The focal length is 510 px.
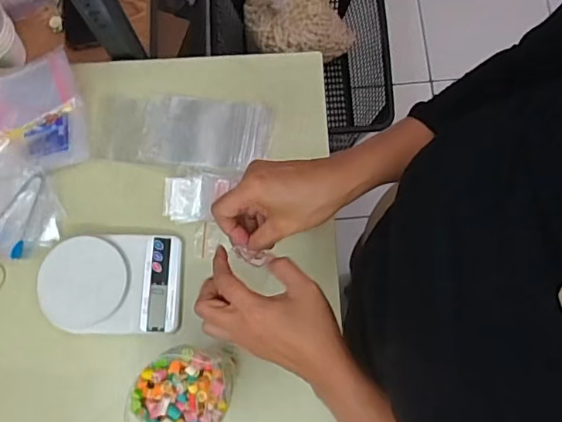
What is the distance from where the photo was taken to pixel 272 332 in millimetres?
423

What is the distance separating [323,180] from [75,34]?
2.176 feet

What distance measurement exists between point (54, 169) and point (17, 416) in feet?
1.077

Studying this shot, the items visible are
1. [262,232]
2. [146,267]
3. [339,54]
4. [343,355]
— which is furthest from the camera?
[339,54]

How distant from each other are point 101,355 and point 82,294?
0.303 feet

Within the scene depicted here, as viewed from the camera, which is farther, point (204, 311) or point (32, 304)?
point (32, 304)

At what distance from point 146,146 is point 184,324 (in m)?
0.254

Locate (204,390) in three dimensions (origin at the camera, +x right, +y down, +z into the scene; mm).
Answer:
(-77, 181, 514)

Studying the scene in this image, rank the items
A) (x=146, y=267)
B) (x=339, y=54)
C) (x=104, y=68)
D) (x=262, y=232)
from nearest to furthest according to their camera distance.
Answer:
(x=262, y=232)
(x=146, y=267)
(x=104, y=68)
(x=339, y=54)

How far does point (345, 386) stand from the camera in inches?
16.39

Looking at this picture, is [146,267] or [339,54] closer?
[146,267]

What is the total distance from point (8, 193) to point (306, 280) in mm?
477

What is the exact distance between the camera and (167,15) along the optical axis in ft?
4.620

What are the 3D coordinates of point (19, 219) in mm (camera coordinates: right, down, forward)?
(-358, 12, 700)

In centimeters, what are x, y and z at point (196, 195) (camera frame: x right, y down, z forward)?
(-11.5, -2.0, 69.4)

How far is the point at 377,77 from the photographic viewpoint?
141.3cm

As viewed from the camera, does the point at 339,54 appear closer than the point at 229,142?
No

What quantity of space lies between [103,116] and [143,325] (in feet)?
1.002

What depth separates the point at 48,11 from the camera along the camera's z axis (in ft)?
2.878

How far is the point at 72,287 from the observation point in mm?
651

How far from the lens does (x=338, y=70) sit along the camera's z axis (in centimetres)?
147.7

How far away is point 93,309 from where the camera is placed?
0.654m

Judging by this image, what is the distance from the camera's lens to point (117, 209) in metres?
0.716
